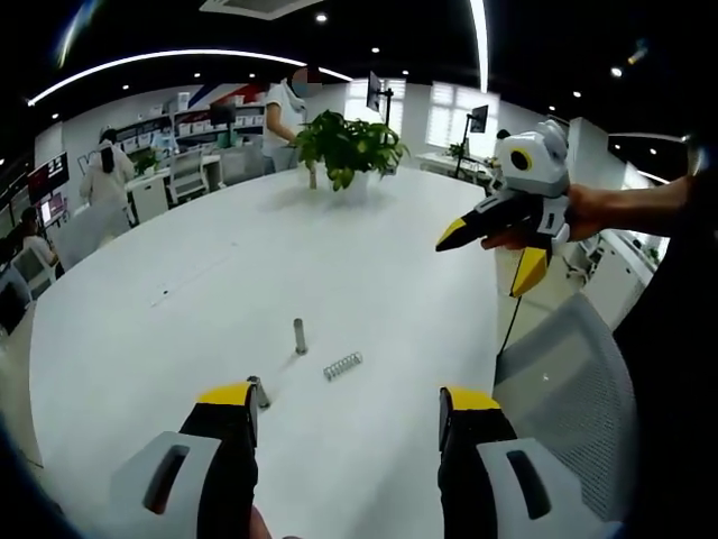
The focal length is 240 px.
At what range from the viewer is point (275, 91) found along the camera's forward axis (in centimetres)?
107.5

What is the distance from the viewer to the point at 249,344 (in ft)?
1.003

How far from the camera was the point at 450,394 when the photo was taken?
0.306ft

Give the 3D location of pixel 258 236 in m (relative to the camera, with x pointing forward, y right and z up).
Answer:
(0.572, -0.244, 0.112)

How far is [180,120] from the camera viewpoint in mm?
3279

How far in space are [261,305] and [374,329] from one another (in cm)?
18.6

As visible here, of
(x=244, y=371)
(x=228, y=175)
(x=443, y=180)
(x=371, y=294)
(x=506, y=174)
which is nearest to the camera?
(x=506, y=174)

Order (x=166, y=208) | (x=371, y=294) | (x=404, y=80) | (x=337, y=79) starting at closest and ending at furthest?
(x=371, y=294) < (x=166, y=208) < (x=404, y=80) < (x=337, y=79)

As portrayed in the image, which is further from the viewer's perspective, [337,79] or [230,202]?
[337,79]

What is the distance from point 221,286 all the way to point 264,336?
160 mm

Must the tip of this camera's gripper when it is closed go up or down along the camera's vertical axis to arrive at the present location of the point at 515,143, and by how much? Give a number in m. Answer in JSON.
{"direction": "up", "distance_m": 0.197}

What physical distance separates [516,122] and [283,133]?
5.091 m

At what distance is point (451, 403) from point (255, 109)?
20.782 feet

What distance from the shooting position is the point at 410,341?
33.2 centimetres

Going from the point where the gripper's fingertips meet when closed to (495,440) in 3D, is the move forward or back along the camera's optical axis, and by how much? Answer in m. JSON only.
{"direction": "back", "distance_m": 0.060}

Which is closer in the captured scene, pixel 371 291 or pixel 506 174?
pixel 506 174

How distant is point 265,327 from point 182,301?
7.44 inches

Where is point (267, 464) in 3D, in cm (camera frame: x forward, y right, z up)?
(17.8, -8.8, -19.0)

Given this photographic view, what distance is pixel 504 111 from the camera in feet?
11.013

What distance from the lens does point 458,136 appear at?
419.3 centimetres

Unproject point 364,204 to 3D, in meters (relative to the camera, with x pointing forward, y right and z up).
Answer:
(0.813, 0.038, 0.265)

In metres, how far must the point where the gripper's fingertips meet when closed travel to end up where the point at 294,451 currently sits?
0.158

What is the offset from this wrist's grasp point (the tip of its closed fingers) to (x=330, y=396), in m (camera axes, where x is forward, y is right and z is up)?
(0.141, -0.031, -0.080)

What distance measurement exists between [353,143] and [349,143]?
0.014 meters

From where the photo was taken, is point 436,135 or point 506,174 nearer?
point 506,174

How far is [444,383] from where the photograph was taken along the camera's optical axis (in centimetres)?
27.5

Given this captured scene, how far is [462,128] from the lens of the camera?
13.308 feet
